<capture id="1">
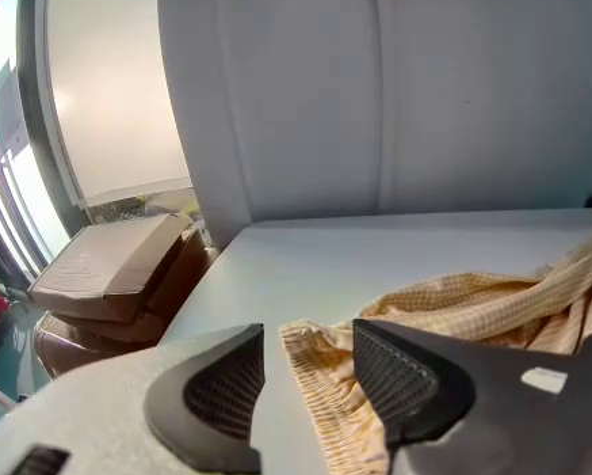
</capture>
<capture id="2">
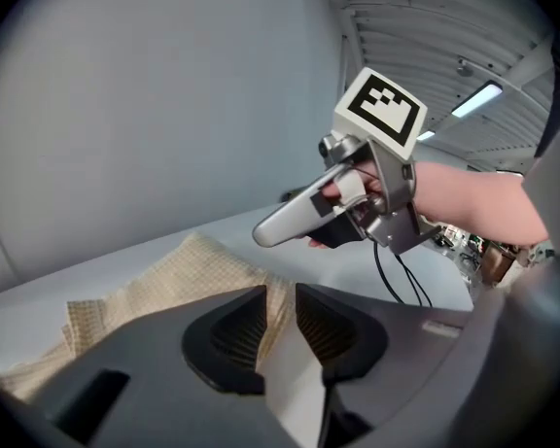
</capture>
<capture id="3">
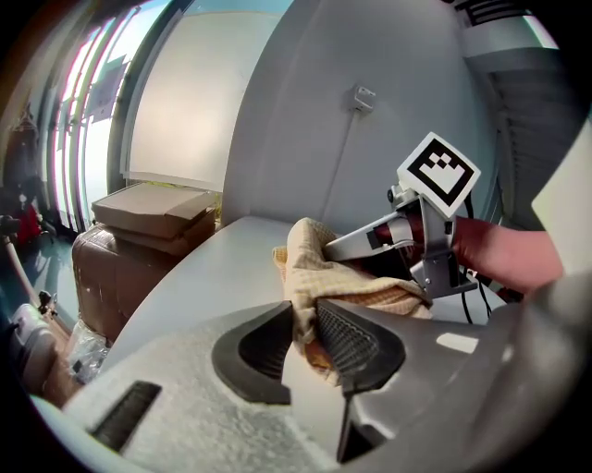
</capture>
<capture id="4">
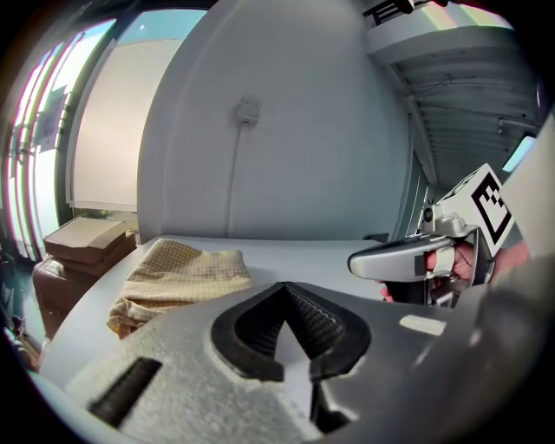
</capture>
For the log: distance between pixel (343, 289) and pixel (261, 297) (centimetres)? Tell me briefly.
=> The straight-line distance between pixel (343, 289) and pixel (261, 297) is 28.8 cm.
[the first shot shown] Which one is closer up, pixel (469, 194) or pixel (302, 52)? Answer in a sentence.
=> Between pixel (469, 194) and pixel (302, 52), the one more in the foreground is pixel (302, 52).
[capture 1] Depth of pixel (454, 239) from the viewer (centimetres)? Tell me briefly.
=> The camera's distance to pixel (454, 239) comes out to 27.4 cm.
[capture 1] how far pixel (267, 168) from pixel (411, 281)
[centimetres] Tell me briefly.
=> The distance from pixel (267, 168) to pixel (411, 281) is 29.0 cm.
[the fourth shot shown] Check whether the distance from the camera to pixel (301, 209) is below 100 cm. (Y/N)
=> Y
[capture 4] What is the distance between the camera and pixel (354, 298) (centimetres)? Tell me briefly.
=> Measured from the camera, pixel (354, 298) is 6.5 cm away.
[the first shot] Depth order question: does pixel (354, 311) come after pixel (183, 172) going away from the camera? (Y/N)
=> N
